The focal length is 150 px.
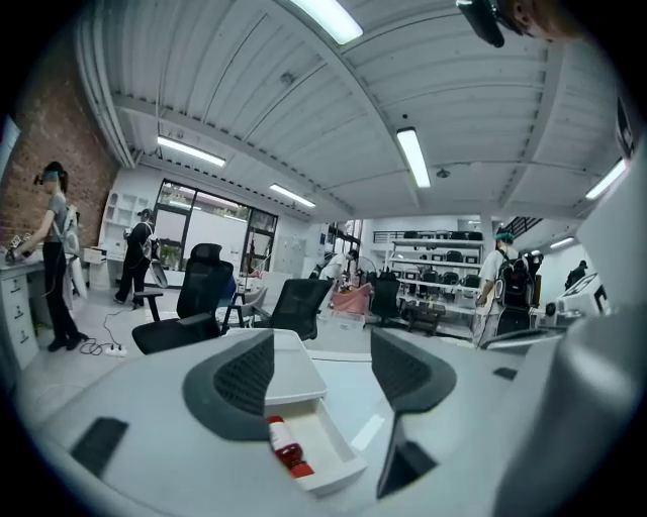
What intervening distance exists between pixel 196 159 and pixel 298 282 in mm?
3586

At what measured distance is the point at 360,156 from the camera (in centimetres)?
213.7

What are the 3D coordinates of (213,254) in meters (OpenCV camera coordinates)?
(-0.874, -0.018, 1.040)

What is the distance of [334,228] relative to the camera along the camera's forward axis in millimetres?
4590

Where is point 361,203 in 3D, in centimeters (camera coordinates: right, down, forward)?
(97.0, -144.8, 390.1)

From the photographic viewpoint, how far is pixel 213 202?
10.410ft

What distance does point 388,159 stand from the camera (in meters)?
2.064

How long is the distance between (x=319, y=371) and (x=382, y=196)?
3.694 meters

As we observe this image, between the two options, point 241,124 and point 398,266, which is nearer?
point 241,124

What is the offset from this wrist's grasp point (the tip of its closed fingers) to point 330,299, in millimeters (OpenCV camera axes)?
(87, 777, 2812)

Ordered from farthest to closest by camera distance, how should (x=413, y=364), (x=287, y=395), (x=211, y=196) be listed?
(x=211, y=196), (x=287, y=395), (x=413, y=364)

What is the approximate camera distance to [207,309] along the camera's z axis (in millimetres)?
962

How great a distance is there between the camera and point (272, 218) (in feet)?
14.197

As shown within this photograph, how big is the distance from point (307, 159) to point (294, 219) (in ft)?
7.902

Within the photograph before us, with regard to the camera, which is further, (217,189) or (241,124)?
(217,189)

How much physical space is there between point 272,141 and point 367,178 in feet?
6.016

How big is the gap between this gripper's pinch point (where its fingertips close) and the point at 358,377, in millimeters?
392

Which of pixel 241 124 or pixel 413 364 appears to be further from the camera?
pixel 241 124

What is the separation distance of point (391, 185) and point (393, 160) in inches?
30.72

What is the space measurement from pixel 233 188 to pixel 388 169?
143.63 inches

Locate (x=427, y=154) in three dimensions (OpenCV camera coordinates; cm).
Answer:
(150.1, -151.4, 174.7)

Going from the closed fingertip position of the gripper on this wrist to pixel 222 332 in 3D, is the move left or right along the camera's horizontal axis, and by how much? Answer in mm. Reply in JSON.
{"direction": "left", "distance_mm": 851}

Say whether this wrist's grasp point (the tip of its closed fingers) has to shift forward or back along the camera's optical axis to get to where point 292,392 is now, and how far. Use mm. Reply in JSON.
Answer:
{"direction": "forward", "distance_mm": 94}

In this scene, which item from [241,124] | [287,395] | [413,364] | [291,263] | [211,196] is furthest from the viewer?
[291,263]

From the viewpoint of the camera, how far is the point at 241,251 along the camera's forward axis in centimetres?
373.6

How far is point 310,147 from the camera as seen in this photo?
2119 millimetres

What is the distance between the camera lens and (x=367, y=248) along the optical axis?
4.639 metres
